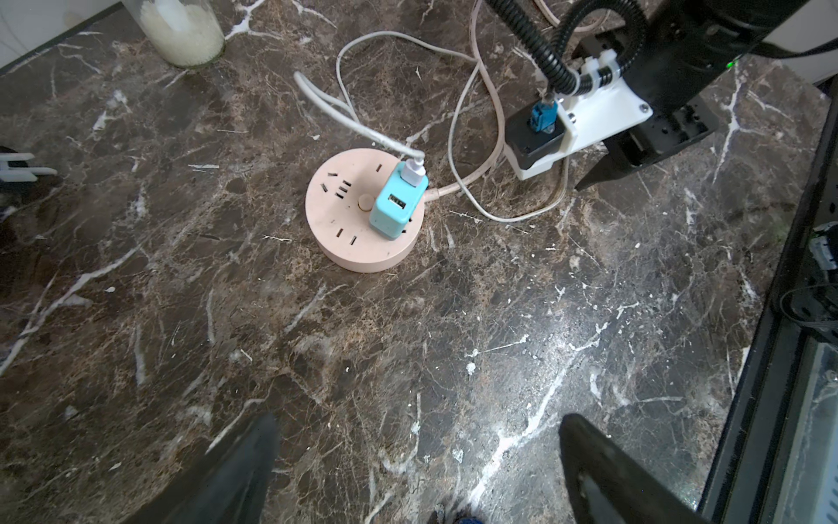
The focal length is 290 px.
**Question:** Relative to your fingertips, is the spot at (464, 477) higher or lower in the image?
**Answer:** lower

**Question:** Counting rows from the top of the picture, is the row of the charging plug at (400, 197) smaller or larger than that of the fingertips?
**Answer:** smaller

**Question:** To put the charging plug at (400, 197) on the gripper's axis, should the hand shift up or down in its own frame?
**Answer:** up

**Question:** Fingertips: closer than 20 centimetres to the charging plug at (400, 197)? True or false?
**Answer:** true

